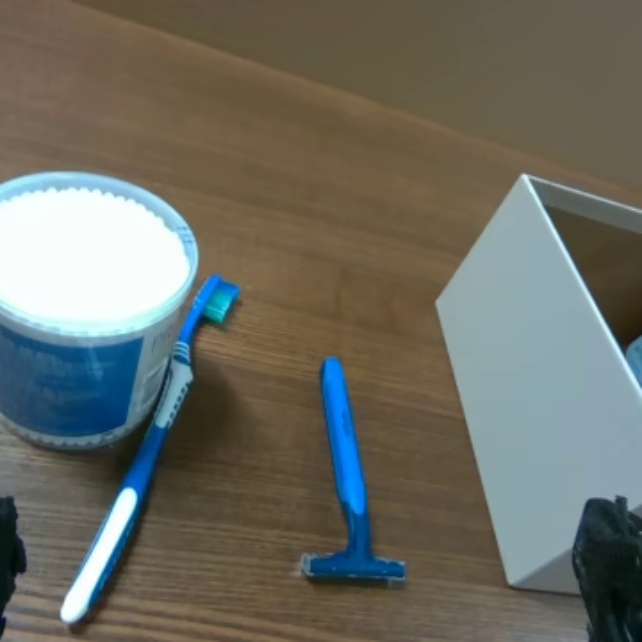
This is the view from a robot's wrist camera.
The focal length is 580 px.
Prompt: How far off is the blue razor located at (353, 564) from whoever took this picture?
[A] 14.1 cm [B] 38.3 cm [C] 8.6 cm [D] 23.3 cm
Response: [D]

Prompt: My camera shows the blue razor located at (353, 564); should I move up or down in this frame to point straight at it?
[A] up [B] down
Response: [B]

Prompt: How far back from the lens is the container located at (72, 371)?
[A] 9.5 cm [B] 4.6 cm [C] 19.5 cm
Response: [C]

Prompt: Which way to the container located at (72, 371) from the tool tip, left or right?
[A] right [B] left
Response: [B]

Prompt: To get my fingers lined up with the blue razor located at (353, 564), which way and how far do I move sideways?
[A] 2.2 cm left [B] 2.2 cm right
Response: [B]

